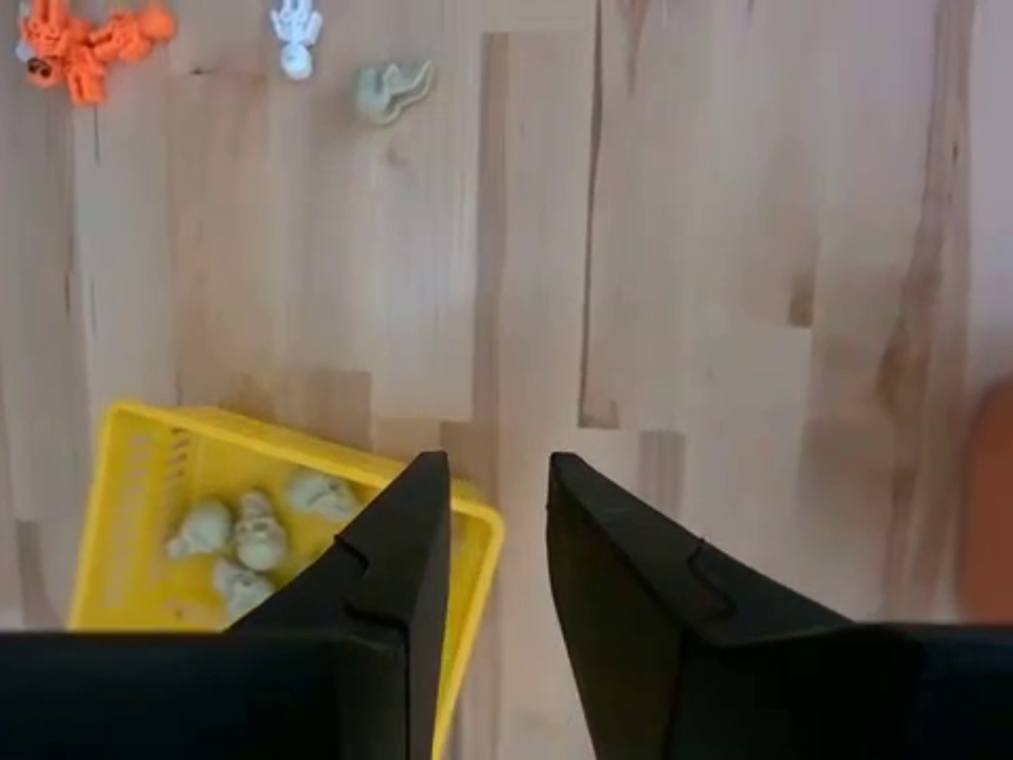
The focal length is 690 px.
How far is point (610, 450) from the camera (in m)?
0.281
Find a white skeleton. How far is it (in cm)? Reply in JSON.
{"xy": [296, 60], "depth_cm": 26.8}
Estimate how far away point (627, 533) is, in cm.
7.8
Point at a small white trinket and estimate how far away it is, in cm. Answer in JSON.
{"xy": [207, 524], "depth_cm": 29.5}
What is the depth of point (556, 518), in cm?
9.5
